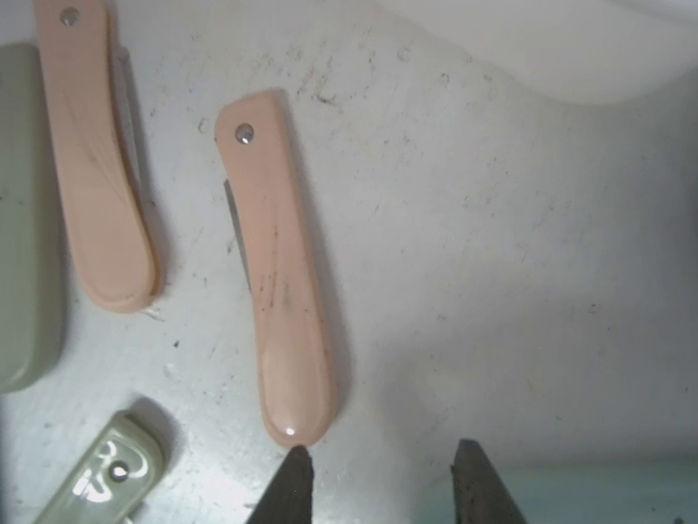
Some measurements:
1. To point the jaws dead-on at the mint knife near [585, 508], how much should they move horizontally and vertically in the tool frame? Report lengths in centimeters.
right by 6.7cm / down by 3.5cm
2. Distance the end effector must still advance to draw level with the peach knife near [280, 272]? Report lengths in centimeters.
around 4.7cm
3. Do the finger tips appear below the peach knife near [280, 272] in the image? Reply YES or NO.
YES
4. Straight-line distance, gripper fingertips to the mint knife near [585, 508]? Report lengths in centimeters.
around 7.6cm
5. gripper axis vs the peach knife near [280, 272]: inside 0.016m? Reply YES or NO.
NO
